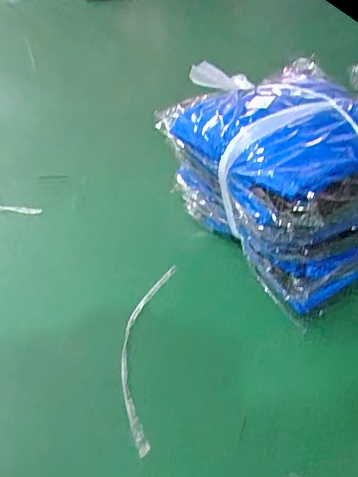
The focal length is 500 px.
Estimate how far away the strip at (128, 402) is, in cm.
60.1
